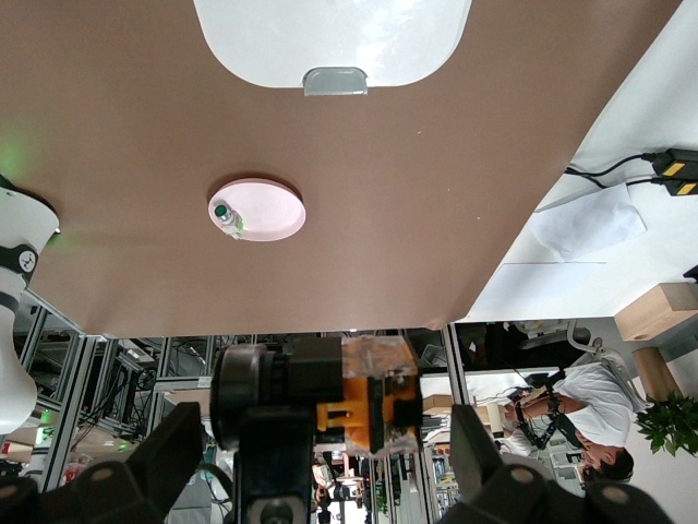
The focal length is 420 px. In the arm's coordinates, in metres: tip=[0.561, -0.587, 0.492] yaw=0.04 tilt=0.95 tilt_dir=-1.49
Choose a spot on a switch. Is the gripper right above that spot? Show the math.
Switch: pixel (366, 411)
Where the gripper would land: above the picture
Error right in the picture ≈ 0.018 m
Error up in the picture ≈ -0.034 m
Picture right, in the arm's axes = (cos(yaw), sin(yaw)) = (cos(0.04), sin(0.04)) = (0.999, 0.040)
Picture up, in the arm's axes = (-sin(yaw), cos(yaw)) = (-0.040, 0.999)
Move = error right × picture right + error up × picture up = 0.018 × (0.999, 0.040) + (-0.034) × (-0.040, 0.999) = (0.019, -0.033) m
Target = tip + move = (0.561, -0.587) + (0.019, -0.033) = (0.580, -0.620) m
Distance to move = √(0.019² + (-0.033)²) = 0.038 m
Lined up (within 0.02 m)? 0.038 ≥ 0.02, so no
